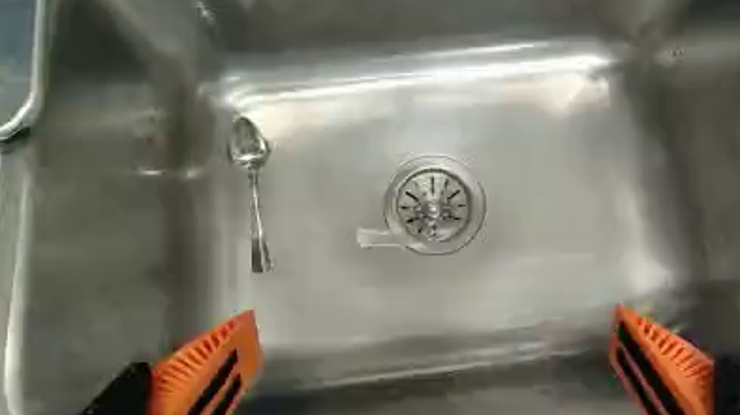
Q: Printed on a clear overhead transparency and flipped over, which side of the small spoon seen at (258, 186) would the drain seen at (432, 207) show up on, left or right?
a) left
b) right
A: a
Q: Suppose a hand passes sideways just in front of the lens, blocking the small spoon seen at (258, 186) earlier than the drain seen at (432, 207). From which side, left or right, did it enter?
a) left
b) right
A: a
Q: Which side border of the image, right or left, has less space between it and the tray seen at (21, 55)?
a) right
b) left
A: b
